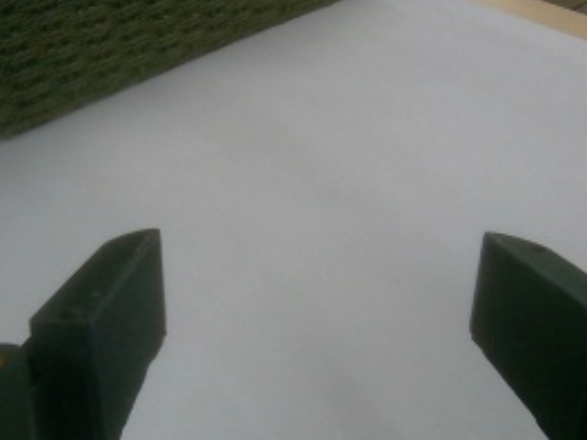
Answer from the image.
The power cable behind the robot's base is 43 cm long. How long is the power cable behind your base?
43 cm

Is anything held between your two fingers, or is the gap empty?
The gap is empty

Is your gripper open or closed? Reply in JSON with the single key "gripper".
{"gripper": "open"}

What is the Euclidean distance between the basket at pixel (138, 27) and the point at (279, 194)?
17.7 cm

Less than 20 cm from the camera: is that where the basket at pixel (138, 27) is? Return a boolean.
false

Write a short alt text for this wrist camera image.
Dark gripper fingers over a white surface near a green woven object

